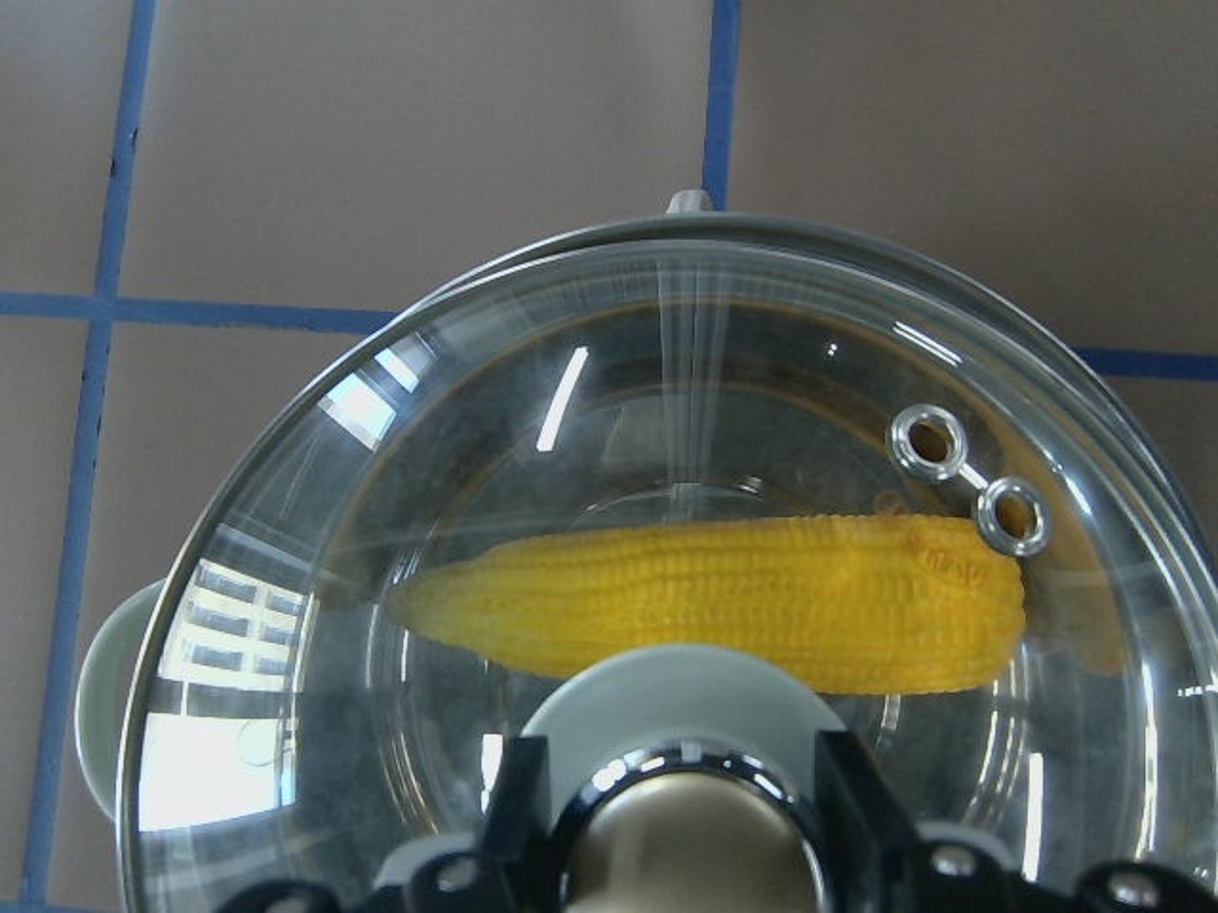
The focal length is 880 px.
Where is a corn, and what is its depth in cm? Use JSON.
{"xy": [895, 603], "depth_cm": 23.5}
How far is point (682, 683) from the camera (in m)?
0.15
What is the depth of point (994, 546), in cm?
24.0
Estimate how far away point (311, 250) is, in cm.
35.4
